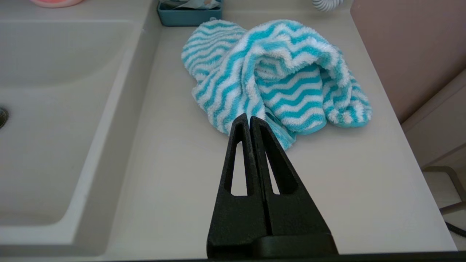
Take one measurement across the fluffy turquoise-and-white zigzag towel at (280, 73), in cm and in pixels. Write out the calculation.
Physical size ≈ 18.2 cm
Edges: (195, 100), (342, 55)
Apparent size = √((342 − 195)² + (100 − 55)²) = 154 px
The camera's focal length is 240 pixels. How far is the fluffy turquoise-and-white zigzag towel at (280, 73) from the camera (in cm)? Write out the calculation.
Distance = focal length × physical size / apparent size = 240 × 18.2 / 154 = 28.4 cm
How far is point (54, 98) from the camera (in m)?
0.425
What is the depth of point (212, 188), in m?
0.279
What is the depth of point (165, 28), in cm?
42.0
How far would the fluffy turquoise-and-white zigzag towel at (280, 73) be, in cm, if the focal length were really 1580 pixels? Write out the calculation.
Distance = focal length × physical size / apparent size = 1580 × 18.2 / 154 = 186.7 cm
